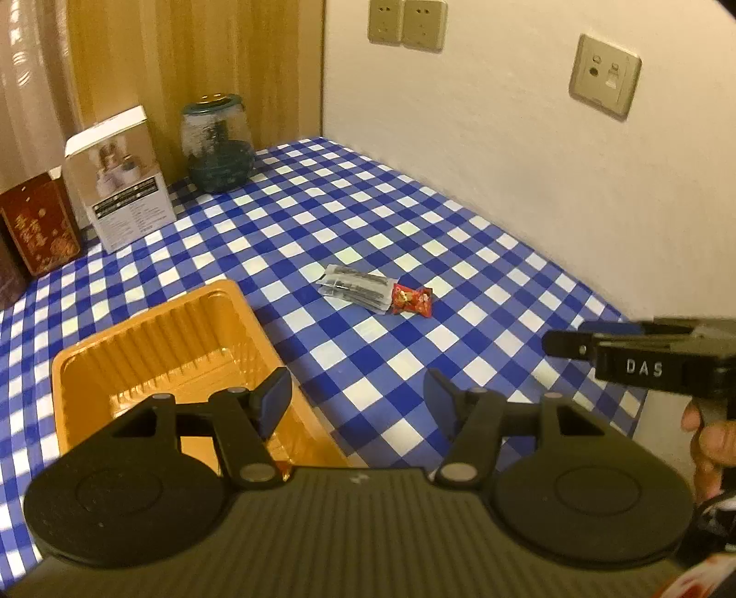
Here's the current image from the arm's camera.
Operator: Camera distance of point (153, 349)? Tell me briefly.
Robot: About 0.28 m from the camera.
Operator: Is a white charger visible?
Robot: No.
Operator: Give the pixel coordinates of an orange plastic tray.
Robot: (152, 340)
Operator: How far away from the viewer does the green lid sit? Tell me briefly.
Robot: Depth: 0.43 m.
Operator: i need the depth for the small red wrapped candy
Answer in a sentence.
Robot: It's 0.36 m away.
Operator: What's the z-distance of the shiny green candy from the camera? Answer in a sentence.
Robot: I don't see any shiny green candy in this image.
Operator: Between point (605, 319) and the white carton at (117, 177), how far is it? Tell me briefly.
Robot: About 0.69 m.
